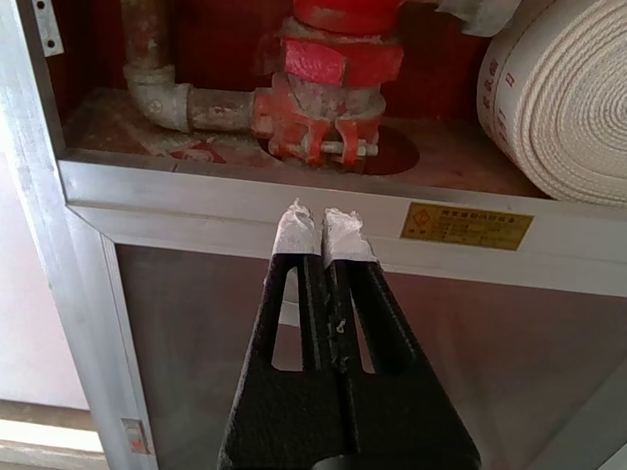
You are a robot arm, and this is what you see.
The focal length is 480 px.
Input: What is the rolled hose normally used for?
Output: It is normally used to carry water for fighting fires.
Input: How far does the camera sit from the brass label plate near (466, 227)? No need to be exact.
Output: I'd say 0.37 meters.
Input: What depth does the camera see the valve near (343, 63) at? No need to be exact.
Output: That's 0.34 meters.
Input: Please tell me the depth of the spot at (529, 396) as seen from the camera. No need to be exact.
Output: Somewhere near 0.52 meters.
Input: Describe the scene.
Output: A black gripper with whitish wrapped tips points toward an open, metal-framed cabinet. Inside are red fittings, a worn metal pipe and a rolled-up pale hose. A small gold-coloured label is stuck to the frame.
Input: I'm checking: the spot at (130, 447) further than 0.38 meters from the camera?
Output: yes
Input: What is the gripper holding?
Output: The gripper doesn't appear to be holding anything; its fingers are together and empty.
